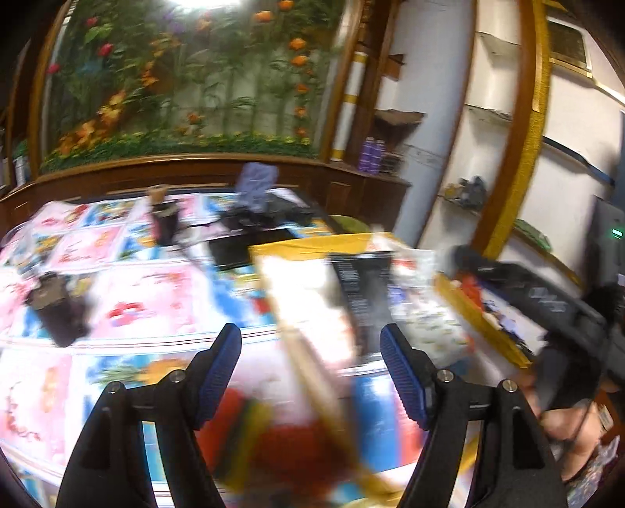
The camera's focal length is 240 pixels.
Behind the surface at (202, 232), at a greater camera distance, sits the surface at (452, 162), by 58.4cm.
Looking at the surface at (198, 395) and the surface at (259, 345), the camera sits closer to the surface at (198, 395).
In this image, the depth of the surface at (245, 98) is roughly 104.4cm.
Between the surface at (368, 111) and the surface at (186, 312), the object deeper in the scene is the surface at (368, 111).
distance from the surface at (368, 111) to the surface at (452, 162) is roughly 64.7cm
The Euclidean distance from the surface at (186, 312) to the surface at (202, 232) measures 19.1cm.
